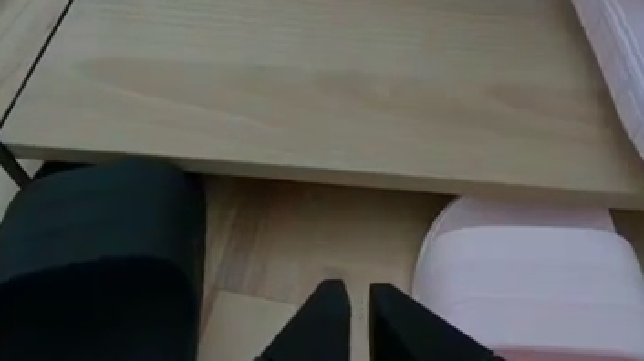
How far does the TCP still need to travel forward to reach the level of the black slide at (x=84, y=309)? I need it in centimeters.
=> 12.7 cm.
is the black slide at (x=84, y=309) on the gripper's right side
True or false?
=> False.
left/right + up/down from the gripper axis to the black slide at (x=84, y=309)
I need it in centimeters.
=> Left by 10.5 cm, then down by 6.9 cm.
